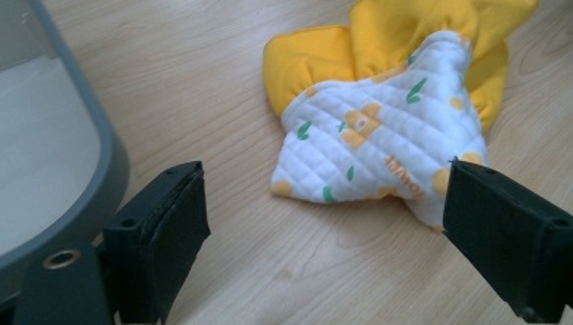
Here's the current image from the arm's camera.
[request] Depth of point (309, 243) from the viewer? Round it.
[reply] 19 cm
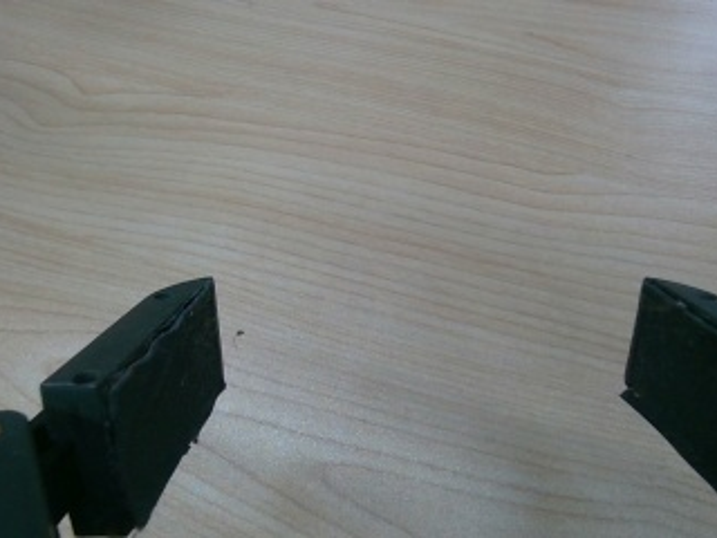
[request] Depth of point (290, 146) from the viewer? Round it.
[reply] 20 cm
